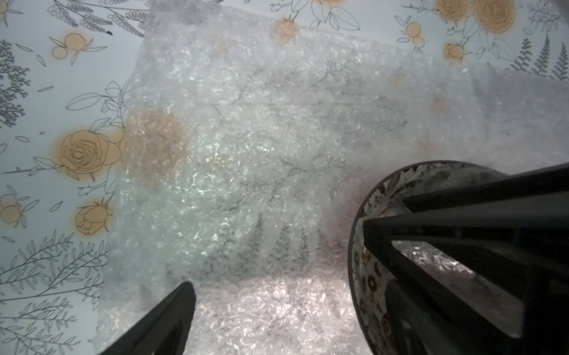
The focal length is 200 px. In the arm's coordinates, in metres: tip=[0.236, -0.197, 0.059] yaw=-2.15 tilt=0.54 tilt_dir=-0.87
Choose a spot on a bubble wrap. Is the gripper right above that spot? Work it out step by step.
Bubble wrap: pixel (279, 114)
Going straight down, the gripper lands at: (277, 256)
Offset right in the image ≈ 0.003 m
Offset up in the image ≈ 0.094 m
Image right, in the arm's axes = (cos(yaw), sin(yaw)) = (cos(-2.15), sin(-2.15)) = (-0.547, -0.837)
Image up, in the arm's axes = (-sin(yaw), cos(yaw)) = (0.837, -0.547)
Move = offset right · image right + offset up · image up = 0.003 · (-0.547, -0.837) + 0.094 · (0.837, -0.547) = (0.077, -0.054) m
New position = tip + move = (0.236, -0.197) + (0.077, -0.054) = (0.313, -0.251) m
Distance to move = √(0.077² + (-0.054)²) = 0.094 m
Lined up (within 0.02 m)? 0.094 ≥ 0.02, so no
